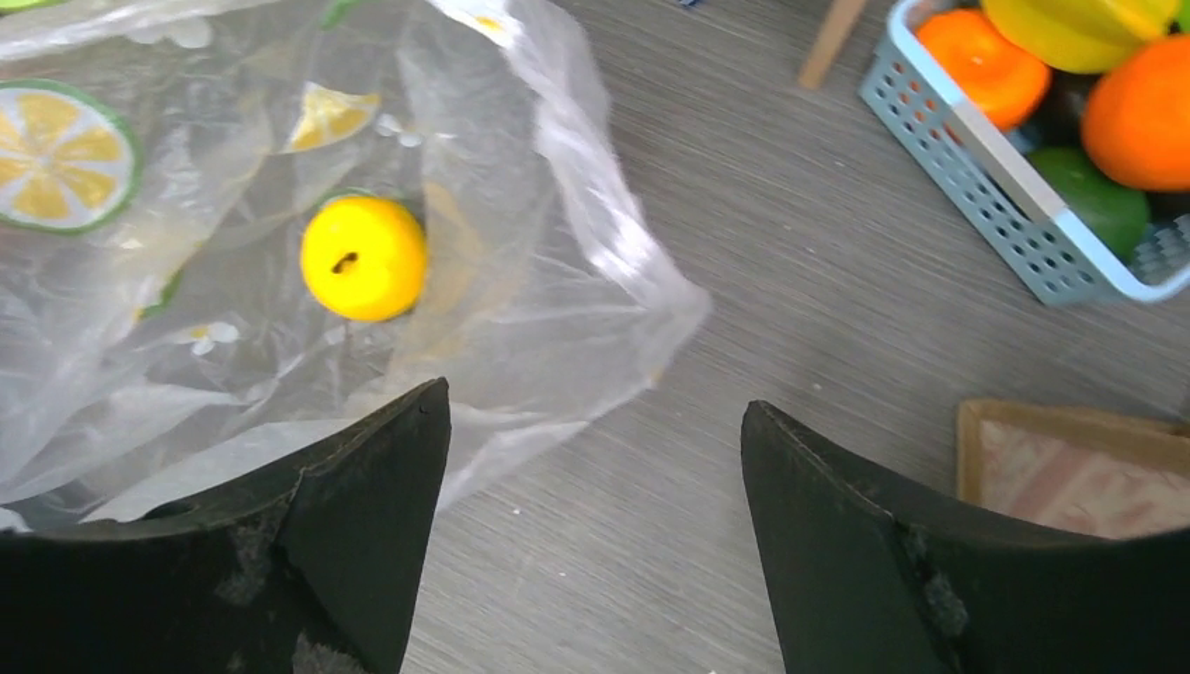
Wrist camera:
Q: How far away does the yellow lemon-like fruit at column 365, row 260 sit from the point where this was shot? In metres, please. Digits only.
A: 0.357
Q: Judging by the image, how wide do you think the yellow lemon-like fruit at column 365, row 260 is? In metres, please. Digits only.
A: 0.073
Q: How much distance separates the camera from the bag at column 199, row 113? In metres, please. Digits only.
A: 0.270
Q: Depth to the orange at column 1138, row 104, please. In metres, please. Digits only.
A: 0.298
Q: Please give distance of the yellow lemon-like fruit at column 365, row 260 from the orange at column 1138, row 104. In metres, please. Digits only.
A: 0.415
